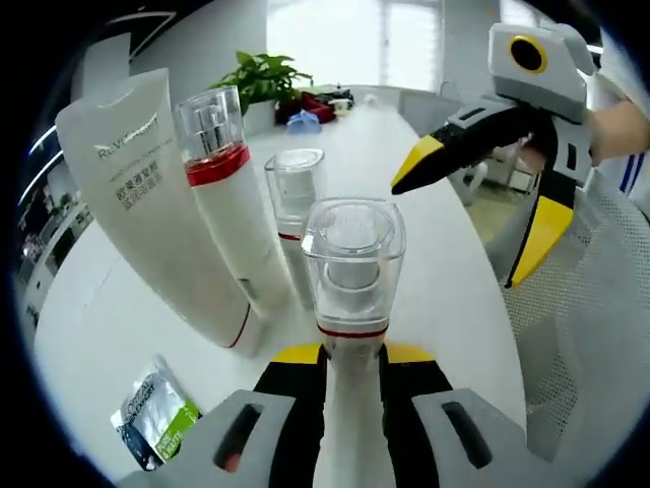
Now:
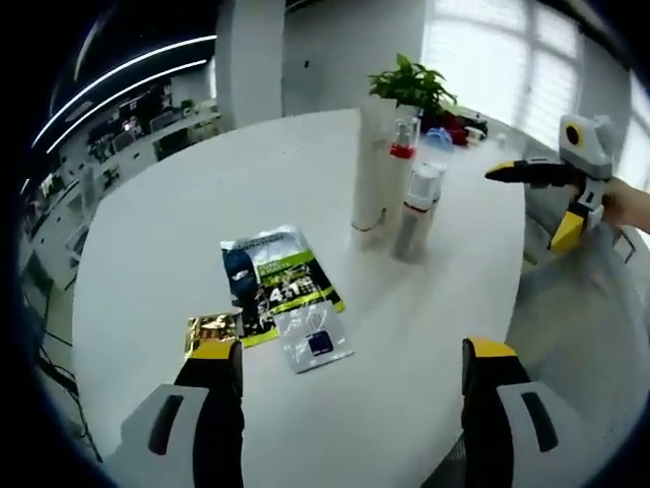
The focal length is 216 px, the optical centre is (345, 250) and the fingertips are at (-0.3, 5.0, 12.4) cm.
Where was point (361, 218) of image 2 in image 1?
[221, 334]
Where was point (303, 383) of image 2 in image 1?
out of view
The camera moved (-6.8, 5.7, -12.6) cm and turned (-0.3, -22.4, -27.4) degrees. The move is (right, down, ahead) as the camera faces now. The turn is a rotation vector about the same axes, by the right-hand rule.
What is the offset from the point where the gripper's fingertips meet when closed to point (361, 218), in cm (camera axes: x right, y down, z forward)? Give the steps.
Match in image 1: (221, 334)
Lens distortion: too large to triangulate
Depth ≈ 25.5 cm
Right of the camera ≈ 1.8 cm
Down from the camera ≈ -3.9 cm
Offset = (right, down, depth) − fingertips = (1.8, -3.9, 25.5) − (-0.3, 5.0, 12.4) = (2.1, -8.9, 13.1) cm
If I closed now, would that point be between the fingertips? no
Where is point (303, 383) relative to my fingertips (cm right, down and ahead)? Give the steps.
Match in image 1: out of view, so can't triangulate
Depth ≈ 16.4 cm
Right of the camera ≈ -3.8 cm
Down from the camera ≈ 11.9 cm
Offset = (right, down, depth) − fingertips = (-3.8, 11.9, 16.4) − (-0.3, 5.0, 12.4) = (-3.5, 6.9, 4.0) cm
If I closed now, would that point be between the fingertips? no
